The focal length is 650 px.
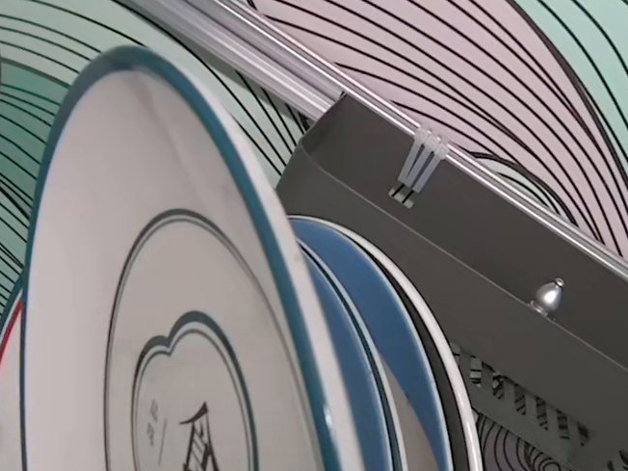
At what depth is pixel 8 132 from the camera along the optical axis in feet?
1.691

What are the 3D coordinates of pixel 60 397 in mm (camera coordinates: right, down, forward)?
(-73, 45, 196)

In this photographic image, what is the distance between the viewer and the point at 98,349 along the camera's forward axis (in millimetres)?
183

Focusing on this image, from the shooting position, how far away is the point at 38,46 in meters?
0.484

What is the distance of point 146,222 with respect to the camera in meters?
0.154

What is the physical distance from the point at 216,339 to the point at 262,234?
0.056m

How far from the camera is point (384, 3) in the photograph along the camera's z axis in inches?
16.22

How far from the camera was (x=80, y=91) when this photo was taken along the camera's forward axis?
6.06 inches

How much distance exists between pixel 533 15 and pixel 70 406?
13.11 inches

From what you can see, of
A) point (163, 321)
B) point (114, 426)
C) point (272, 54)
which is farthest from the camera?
point (272, 54)

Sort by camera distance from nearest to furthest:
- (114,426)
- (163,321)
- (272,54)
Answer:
(163,321) → (114,426) → (272,54)

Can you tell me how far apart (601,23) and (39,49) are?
1.247 ft

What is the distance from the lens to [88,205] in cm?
16.9

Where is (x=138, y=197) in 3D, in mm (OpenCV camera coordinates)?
(-39, -8, 154)

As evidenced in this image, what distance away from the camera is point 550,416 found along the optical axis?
0.304 meters

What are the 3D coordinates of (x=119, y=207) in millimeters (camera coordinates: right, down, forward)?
(-45, -6, 161)

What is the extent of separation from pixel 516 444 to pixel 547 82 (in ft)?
0.885

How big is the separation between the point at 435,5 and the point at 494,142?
0.295 ft

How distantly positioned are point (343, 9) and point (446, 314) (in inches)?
8.35

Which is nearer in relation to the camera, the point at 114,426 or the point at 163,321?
the point at 163,321

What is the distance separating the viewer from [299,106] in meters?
0.411

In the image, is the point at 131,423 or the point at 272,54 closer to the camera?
the point at 131,423
